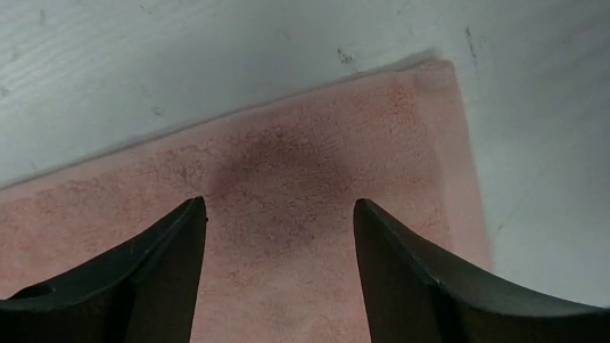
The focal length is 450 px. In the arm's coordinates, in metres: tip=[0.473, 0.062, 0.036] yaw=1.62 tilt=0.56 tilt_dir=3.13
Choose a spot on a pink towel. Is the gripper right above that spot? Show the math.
Pink towel: pixel (280, 171)
Where the gripper would land: (277, 187)
Error right in the picture: about 0.000 m
Error up in the picture: about 0.007 m
Picture right, in the arm's axes = (cos(yaw), sin(yaw)) = (cos(1.62), sin(1.62)) = (-0.049, 0.999)
Picture up, in the arm's axes = (-sin(yaw), cos(yaw)) = (-0.999, -0.049)
Move = error right * picture right + error up * picture up = 0.000 * (-0.049, 0.999) + 0.007 * (-0.999, -0.049) = (-0.007, 0.000) m
New position = tip + move = (0.473, 0.062) + (-0.007, 0.000) = (0.466, 0.062) m
Distance to move = sqrt((-0.007)^2 + 0.000^2) = 0.007 m
Lined up (within 0.02 m)? 0.007 < 0.02, so yes
